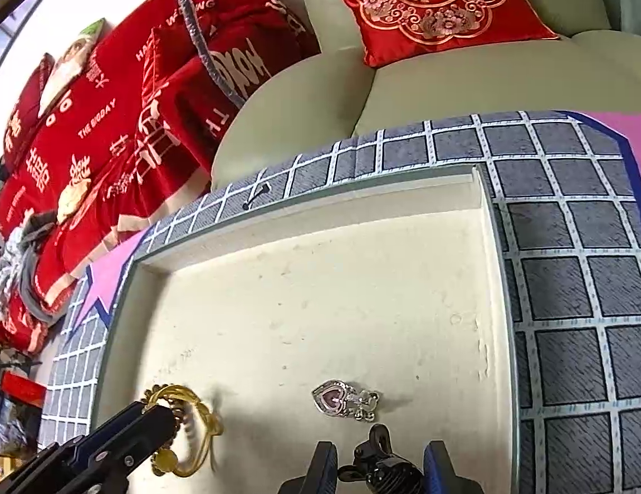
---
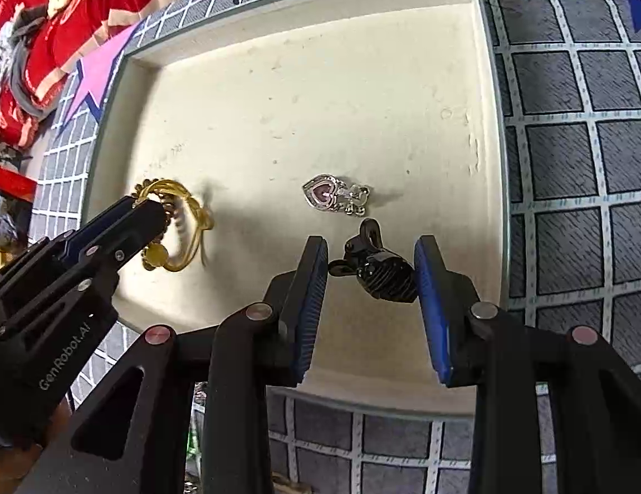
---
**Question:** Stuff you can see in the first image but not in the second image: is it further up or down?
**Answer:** Up.

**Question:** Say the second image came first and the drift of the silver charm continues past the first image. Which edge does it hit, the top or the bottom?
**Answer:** The bottom.

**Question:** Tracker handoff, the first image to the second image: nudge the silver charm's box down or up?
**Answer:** Up.

